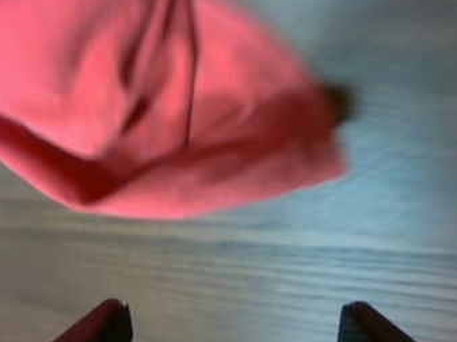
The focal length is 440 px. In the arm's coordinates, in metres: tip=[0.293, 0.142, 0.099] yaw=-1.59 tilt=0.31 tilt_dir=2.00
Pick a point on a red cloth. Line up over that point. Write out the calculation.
Red cloth: pixel (91, 64)
Going straight down, the gripper lands at: (306, 117)
Error right in the image: about -0.076 m
Error up in the image: about 0.025 m
Image right, in the arm's axes = (cos(yaw), sin(yaw)) = (cos(-1.59), sin(-1.59)) = (-0.019, -1.000)
Image up, in the arm's axes = (-sin(yaw), cos(yaw)) = (1.000, -0.019)
Move = error right * image right + error up * image up = -0.076 * (-0.019, -1.000) + 0.025 * (1.000, -0.019) = (0.026, 0.076) m
Goal = tip + move = (0.293, 0.142) + (0.026, 0.076) = (0.319, 0.218) m
Distance to move = sqrt(0.026^2 + 0.076^2) = 0.080 m
Lined up before the move (within 0.02 m)? 0.080 >= 0.02, so no
